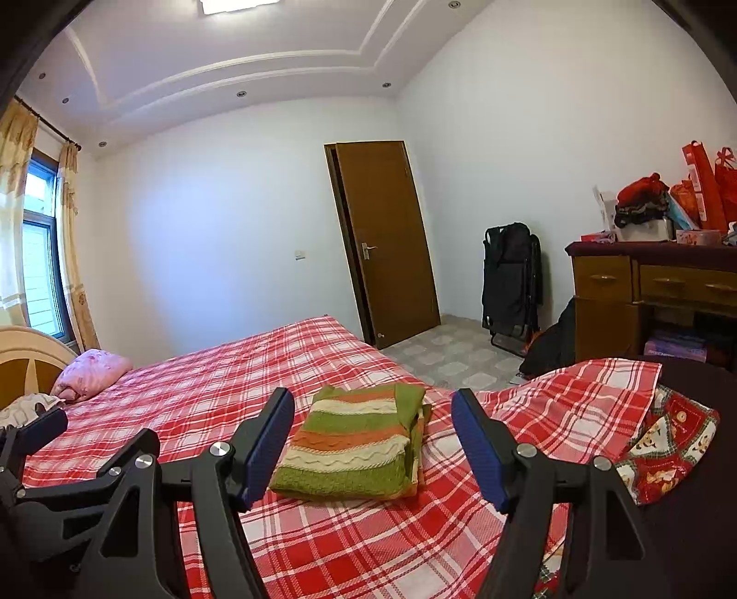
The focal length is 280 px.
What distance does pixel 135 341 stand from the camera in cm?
194.5

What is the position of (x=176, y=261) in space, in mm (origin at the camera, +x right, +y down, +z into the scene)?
(-1722, -497, 2062)

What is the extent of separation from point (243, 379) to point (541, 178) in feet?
6.568

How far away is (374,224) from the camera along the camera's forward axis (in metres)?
2.613

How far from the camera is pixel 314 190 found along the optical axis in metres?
2.467

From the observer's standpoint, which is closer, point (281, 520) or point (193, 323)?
point (281, 520)

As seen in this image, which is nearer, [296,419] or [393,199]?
[296,419]

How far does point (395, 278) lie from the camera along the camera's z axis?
9.088 feet

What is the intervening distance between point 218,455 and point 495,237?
222.5 centimetres

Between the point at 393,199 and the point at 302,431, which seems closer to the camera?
the point at 302,431

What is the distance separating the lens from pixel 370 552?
242mm

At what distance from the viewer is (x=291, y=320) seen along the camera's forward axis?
2.536 m

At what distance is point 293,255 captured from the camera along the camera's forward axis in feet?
8.138

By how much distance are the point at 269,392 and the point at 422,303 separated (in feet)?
7.846

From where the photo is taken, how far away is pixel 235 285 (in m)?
2.306

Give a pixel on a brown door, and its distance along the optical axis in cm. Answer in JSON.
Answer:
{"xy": [387, 240], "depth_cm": 268.8}

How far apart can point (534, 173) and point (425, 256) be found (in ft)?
5.077

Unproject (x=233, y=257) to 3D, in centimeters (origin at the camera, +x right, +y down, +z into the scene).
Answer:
(-121.1, -53.7, 227.3)
